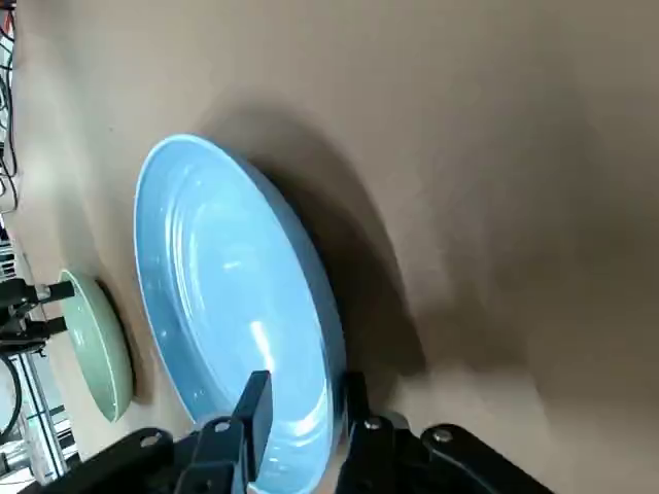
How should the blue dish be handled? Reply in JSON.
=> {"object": "blue dish", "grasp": "pinch the rim", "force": "gentle", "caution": "glossy surface may slip"}
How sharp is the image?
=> Slightly soft
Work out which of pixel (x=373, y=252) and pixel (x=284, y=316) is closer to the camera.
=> Pixel (x=373, y=252)
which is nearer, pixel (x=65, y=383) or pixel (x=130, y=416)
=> Pixel (x=130, y=416)
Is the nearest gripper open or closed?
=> Open
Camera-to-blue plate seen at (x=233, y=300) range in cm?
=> Roughly 22.0 cm
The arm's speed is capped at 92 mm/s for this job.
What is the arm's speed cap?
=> The arm's speed is capped at 92 mm/s.
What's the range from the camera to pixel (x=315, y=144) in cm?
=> Roughly 16.2 cm
